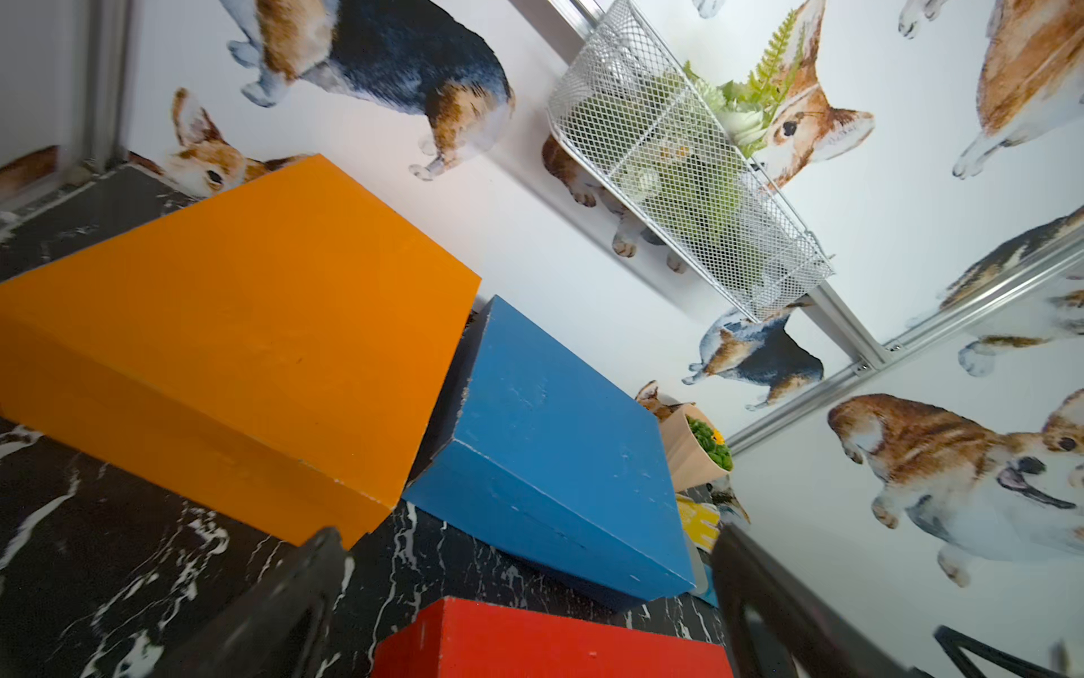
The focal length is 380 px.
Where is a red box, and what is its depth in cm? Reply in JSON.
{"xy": [464, 639], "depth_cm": 24.3}
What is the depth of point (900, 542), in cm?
64.7
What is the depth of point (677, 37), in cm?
42.4
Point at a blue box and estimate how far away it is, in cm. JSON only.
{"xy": [540, 467], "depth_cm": 38.0}
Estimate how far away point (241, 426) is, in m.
0.238
